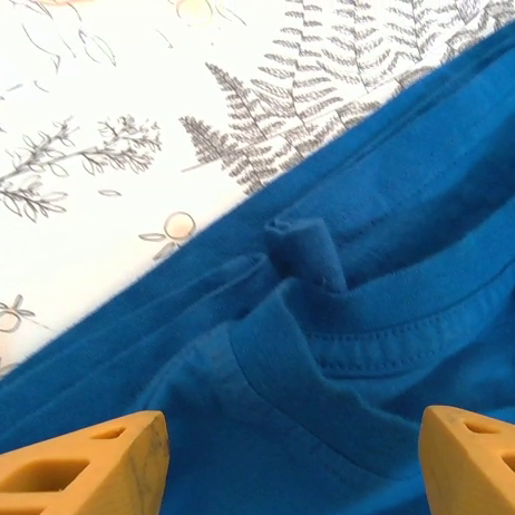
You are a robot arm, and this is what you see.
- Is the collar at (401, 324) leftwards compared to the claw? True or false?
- false
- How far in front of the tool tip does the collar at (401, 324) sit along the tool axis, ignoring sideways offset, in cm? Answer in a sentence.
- Moving straight along its axis, the tool tip reaches the level of the collar at (401, 324) after 2.8 centimeters.
